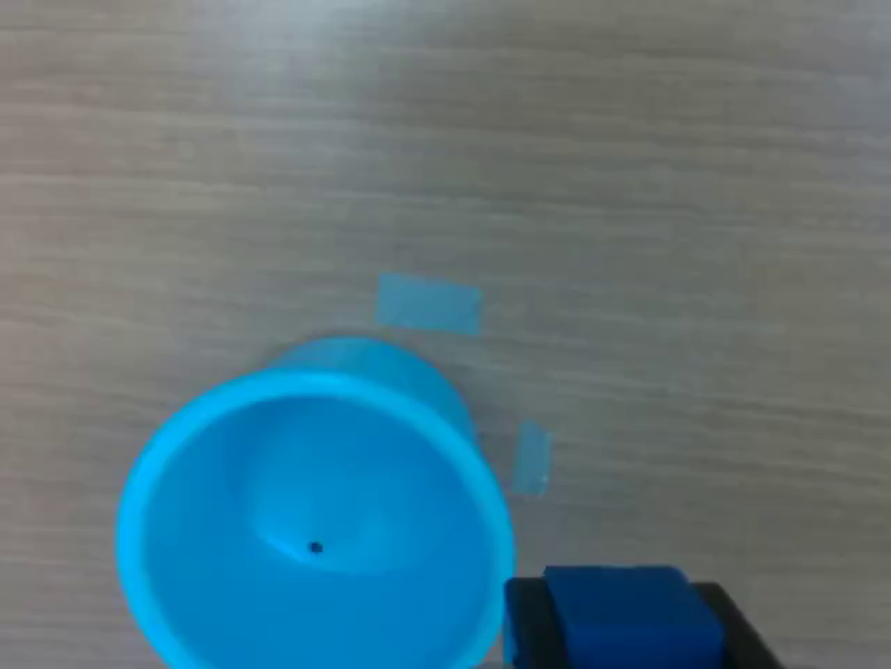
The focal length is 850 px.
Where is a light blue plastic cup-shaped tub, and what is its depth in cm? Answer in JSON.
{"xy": [313, 521], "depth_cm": 28.6}
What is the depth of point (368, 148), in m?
0.263
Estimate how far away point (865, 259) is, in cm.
26.5
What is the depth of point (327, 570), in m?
0.286
